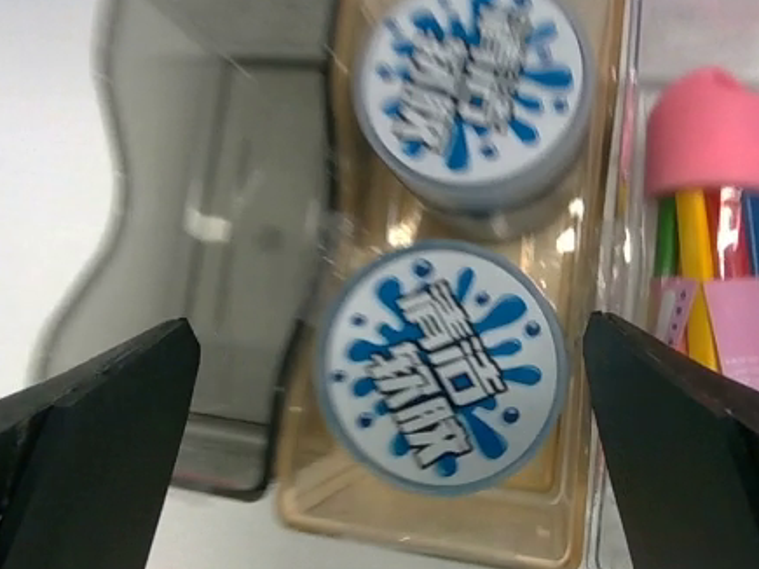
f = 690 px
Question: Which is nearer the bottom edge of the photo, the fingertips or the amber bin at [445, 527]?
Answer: the amber bin at [445, 527]

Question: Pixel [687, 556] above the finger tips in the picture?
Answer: nope

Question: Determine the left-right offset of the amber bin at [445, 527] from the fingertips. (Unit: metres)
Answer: 0.013 metres to the right

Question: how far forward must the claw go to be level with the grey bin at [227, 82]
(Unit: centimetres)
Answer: 14.9 centimetres

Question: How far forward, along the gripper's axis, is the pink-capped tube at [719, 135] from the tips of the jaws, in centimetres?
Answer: 6.8 centimetres

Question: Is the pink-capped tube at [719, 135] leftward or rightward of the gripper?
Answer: right

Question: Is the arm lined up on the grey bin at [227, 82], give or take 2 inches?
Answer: nope

